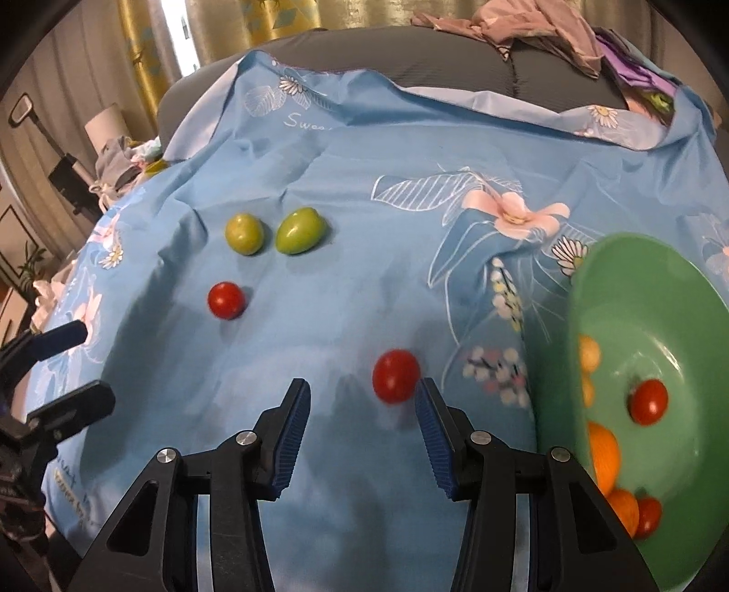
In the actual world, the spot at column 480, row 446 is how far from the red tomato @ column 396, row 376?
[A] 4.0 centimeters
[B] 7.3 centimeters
B
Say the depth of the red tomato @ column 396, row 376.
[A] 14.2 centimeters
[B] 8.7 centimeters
A
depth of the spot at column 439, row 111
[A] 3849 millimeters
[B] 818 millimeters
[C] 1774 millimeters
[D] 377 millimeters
D
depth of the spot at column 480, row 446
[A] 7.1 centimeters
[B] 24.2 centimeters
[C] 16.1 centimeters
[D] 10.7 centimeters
A
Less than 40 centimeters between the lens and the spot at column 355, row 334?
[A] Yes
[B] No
A
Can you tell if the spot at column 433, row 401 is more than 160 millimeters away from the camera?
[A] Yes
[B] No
B
